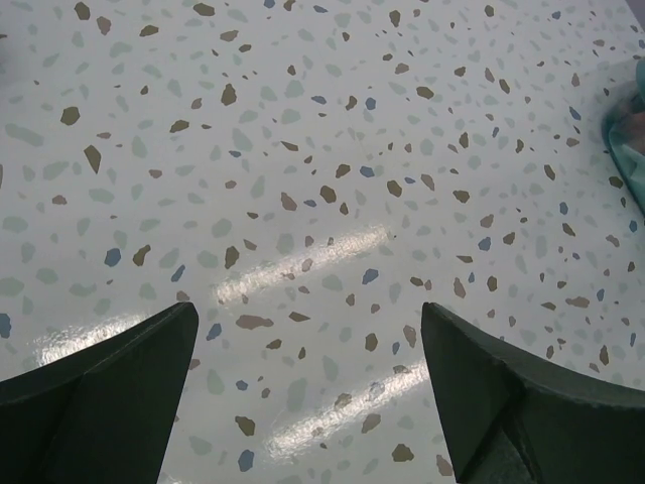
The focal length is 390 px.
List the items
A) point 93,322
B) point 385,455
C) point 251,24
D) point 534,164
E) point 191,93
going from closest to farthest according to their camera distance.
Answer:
1. point 93,322
2. point 385,455
3. point 191,93
4. point 251,24
5. point 534,164

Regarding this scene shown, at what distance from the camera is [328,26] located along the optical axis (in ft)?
1.427

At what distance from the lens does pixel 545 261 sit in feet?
1.395

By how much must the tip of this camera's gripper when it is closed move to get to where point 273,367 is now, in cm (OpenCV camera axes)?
(-3.8, 7.8, 18.2)

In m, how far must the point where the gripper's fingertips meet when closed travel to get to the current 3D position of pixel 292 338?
0.201

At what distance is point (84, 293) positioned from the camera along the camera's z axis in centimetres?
30.9

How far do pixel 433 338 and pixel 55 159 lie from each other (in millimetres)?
349

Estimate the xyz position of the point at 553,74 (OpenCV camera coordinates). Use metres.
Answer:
(0.292, -0.222, 0.504)

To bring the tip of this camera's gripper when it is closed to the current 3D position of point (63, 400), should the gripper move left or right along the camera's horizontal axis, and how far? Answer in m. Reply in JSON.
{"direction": "left", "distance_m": 0.041}

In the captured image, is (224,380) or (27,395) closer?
(27,395)

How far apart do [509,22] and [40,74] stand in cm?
53.7

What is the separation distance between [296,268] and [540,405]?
297mm

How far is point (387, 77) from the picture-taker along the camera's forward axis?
1.434ft

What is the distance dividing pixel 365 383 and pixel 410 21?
16.27 inches

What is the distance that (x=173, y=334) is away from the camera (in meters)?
0.124

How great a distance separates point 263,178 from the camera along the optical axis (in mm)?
370

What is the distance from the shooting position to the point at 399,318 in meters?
0.368

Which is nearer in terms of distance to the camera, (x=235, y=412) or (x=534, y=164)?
(x=235, y=412)

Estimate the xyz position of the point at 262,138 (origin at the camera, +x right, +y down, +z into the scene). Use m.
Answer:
(-0.064, -0.103, 0.381)

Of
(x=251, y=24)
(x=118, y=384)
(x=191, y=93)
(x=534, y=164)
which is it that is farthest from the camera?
(x=534, y=164)

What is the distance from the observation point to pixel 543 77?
0.498 m

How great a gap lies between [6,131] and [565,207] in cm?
56.2

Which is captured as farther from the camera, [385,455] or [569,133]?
[569,133]

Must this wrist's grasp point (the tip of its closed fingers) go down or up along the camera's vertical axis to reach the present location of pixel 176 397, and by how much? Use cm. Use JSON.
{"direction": "down", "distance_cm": 2.5}

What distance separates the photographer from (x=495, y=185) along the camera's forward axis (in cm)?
43.5

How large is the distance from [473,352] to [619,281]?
45.5 centimetres

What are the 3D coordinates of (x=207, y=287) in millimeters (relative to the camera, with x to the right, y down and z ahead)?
(-104, 36, 333)
